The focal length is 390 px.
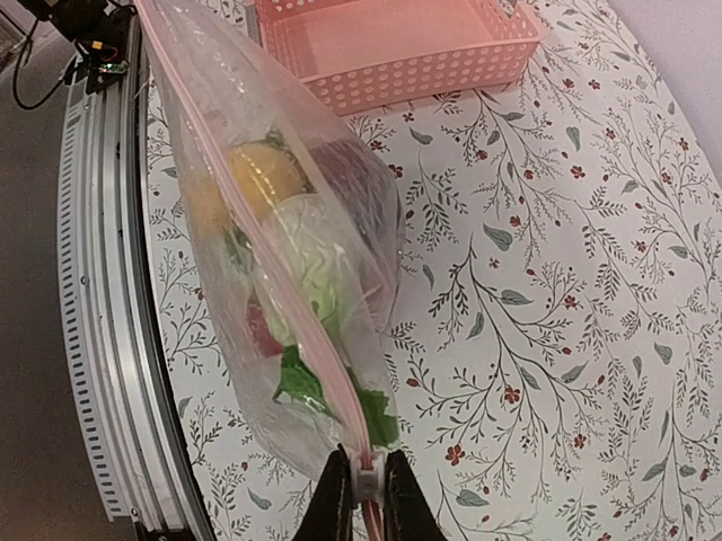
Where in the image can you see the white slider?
[364,476]

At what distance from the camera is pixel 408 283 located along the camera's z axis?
351mm

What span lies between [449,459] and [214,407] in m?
0.227

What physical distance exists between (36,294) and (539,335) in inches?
23.68

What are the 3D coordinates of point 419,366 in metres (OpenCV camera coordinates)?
(0.050, 0.089, 0.335)

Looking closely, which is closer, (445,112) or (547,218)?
(547,218)

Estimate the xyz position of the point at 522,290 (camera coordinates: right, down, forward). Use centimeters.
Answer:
(15.1, 2.1, 34.2)

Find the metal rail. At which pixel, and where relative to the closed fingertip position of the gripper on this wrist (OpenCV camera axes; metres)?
(102, 282), offset (-0.304, -0.036, 0.283)

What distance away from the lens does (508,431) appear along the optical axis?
31.5cm

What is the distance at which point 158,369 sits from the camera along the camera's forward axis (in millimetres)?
354

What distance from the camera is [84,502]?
1.052 feet

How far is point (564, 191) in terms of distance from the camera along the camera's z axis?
14.14 inches

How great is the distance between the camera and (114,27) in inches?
16.89

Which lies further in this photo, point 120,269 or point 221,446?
point 120,269

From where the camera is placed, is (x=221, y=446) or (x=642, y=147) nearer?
(x=221, y=446)

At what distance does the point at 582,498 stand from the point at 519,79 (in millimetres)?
465

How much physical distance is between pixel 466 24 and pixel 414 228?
29.2 centimetres

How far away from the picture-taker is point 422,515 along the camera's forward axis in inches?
2.45

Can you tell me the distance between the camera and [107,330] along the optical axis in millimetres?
364
